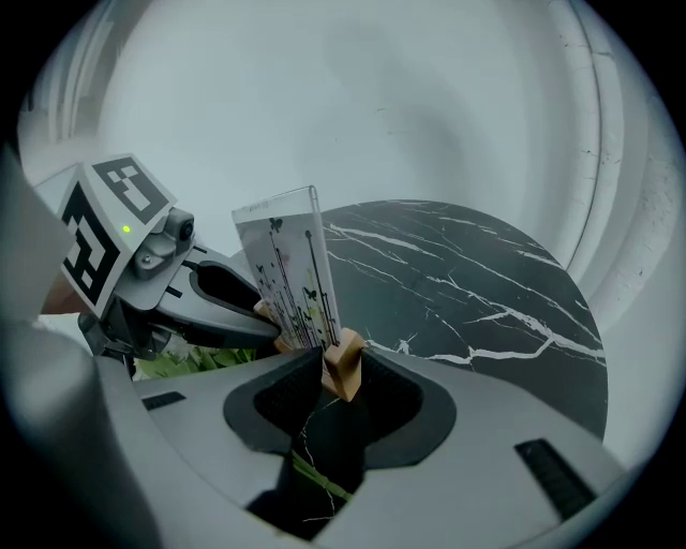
ok so the point at (312,176) and the point at (239,198), which one is further away from the camera in this shot
Answer in a sentence. Answer: The point at (239,198) sits farther back.
ok so the point at (245,278) and the point at (241,310), which one is further away from the camera in this shot
Answer in a sentence. Answer: The point at (245,278) sits farther back.
ok so the point at (273,239) and the point at (471,158), which one is further away from the camera in this shot
Answer in a sentence. Answer: The point at (471,158) sits farther back.
The point at (297,344) — depth? Answer in a sentence. Answer: It's about 135mm away.
